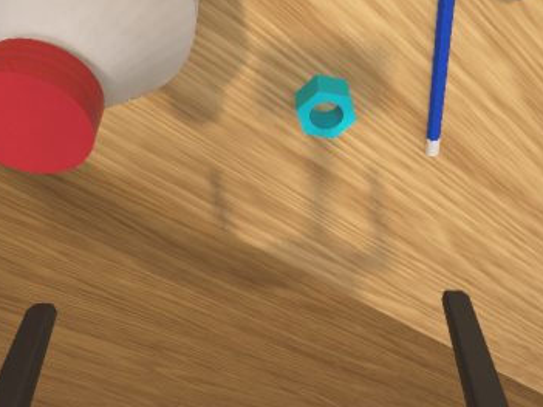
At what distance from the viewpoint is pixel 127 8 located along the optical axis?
0.483 ft

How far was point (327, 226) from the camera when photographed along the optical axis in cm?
43.3

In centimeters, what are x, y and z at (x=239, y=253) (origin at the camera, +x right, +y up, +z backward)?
(-8.3, -12.9, -146.5)

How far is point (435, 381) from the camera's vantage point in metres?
2.058

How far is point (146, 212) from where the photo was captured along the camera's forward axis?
1346mm

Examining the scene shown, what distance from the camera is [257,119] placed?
0.355 m

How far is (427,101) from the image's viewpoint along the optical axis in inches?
13.53

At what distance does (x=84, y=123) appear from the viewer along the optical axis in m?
0.131

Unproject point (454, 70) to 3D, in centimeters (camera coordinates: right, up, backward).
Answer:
(10.8, 7.9, -32.7)

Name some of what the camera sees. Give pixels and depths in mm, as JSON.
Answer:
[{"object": "pencil", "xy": [441, 51], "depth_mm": 308}, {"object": "nut", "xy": [330, 118], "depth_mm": 344}]

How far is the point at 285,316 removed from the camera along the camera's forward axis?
5.583ft
